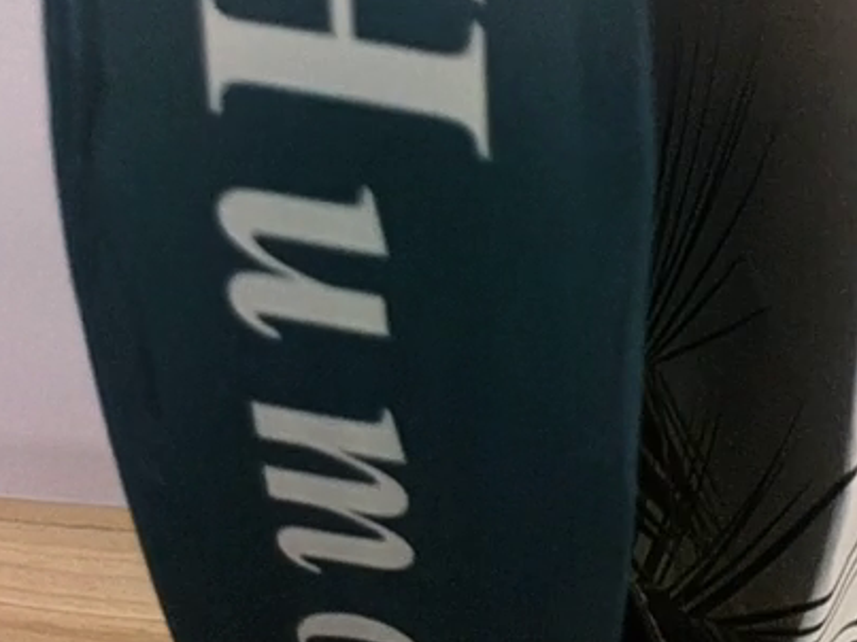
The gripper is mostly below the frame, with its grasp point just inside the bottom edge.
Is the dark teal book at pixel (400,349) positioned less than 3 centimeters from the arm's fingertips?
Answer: no
